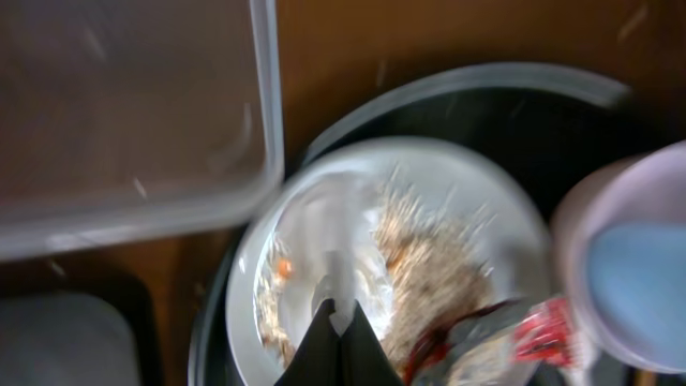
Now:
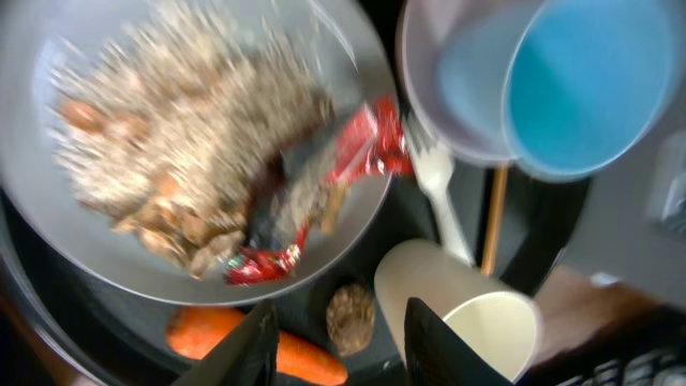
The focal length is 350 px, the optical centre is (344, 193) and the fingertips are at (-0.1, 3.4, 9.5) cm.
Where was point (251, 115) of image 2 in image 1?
[424, 288]
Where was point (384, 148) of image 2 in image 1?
[550, 341]
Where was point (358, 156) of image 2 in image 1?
[524, 343]
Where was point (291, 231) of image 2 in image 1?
out of view
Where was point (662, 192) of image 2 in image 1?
out of view
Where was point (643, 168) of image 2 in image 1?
out of view
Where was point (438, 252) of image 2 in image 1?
out of view
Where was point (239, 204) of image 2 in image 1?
[400, 366]
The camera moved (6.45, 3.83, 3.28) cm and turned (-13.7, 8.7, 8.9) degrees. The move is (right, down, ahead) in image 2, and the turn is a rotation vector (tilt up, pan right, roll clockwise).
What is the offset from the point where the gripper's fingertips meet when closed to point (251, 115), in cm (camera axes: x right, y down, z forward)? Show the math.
Same point in image 1: (424, 288)
Lens distortion: small
Without the rotation = (424, 288) rotated by (13.7, -8.7, -8.9) degrees = (375, 192)
Disparity in x = 375 - 251 = 124 px
Pixels from centre = 375 - 344 = 31 px
Depth = (focal length * move right - pixels from centre * move ahead) / disparity = (350 * 6.45 - 31 * 3.28) / 124 = (2257.5 - 101.68) / 124 = 2155.82 / 124 = 17.4 cm
Right of the camera = (x - centre x) * depth / focal length = (251 - 344) * 17.4 / 350 = -4.6 cm
Down from the camera = (y - centre y) * depth / focal length = (115 - 193) * 17.4 / 350 = -3.9 cm
From the fingertips = (right, down, depth) - fingertips = (-4.6, -3.9, 17.4) - (-0.1, 3.4, 9.5) = (-4.5, -7.3, 7.9) cm
Between the fingers? no
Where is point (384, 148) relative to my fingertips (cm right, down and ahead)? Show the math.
Same point in image 1: (550, 341)
Lens distortion: small
Without the rotation = (550, 341) rotated by (13.7, -8.7, -8.9) degrees = (486, 218)
Disparity in x = 486 - 384 = 102 px
Pixels from centre = 486 - 344 = 142 px
Depth = (focal length * move right - pixels from centre * move ahead) / disparity = (350 * 6.45 - 142 * 3.28) / 102 = (2257.5 - 465.76) / 102 = 1791.74 / 102 = 17.6 cm
Right of the camera = (x - centre x) * depth / focal length = (384 - 344) * 17.6 / 350 = 2.0 cm
Down from the camera = (y - centre y) * depth / focal length = (148 - 193) * 17.6 / 350 = -2.3 cm
From the fingertips = (right, down, depth) - fingertips = (2.0, -2.3, 17.6) - (-0.1, 3.4, 9.5) = (2.1, -5.7, 8.1) cm
Between the fingers? no
